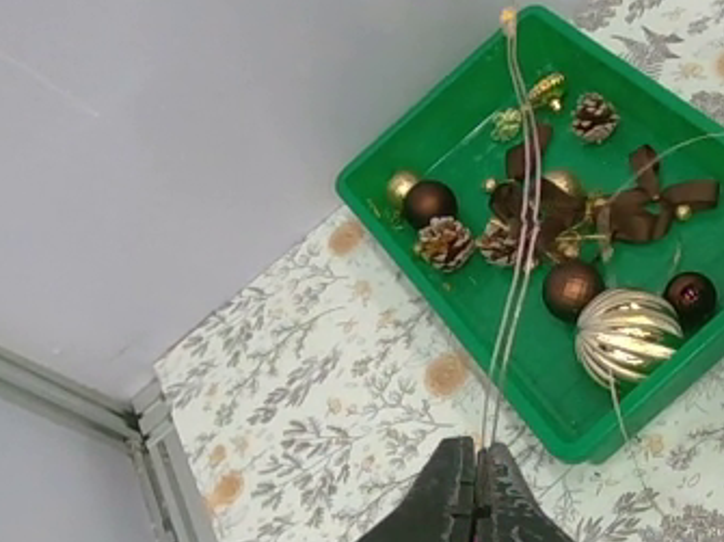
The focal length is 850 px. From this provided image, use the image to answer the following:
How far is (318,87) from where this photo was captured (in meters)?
0.760

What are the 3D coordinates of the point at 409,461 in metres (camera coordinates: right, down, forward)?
(0.007, 0.028, 0.124)

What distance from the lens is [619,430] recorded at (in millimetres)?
528

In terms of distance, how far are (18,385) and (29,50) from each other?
0.304 metres

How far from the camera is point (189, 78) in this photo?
711mm

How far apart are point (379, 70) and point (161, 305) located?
1.001 feet

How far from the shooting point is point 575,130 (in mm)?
706

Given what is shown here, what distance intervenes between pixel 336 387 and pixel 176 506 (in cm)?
20.2

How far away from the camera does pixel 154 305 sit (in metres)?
0.839

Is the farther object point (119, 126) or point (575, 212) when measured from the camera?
point (119, 126)

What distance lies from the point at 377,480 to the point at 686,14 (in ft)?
1.613

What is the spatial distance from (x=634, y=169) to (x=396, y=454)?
0.300 m

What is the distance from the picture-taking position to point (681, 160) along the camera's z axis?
65.2cm

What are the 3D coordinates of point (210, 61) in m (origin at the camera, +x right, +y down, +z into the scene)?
(-0.117, -0.165, 0.710)

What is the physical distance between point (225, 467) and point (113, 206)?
0.805 feet

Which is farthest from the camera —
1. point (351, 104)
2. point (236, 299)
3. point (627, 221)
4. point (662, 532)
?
point (236, 299)

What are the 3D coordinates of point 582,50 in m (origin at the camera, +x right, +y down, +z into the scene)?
(0.186, -0.186, 0.707)

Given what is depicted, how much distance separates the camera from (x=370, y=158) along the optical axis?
2.544 feet

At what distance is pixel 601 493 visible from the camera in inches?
22.06

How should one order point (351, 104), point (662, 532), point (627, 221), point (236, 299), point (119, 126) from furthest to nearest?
point (236, 299) > point (351, 104) > point (119, 126) > point (627, 221) > point (662, 532)

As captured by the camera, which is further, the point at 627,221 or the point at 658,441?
the point at 627,221

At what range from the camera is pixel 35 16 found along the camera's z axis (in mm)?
639

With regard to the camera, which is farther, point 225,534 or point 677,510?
point 225,534
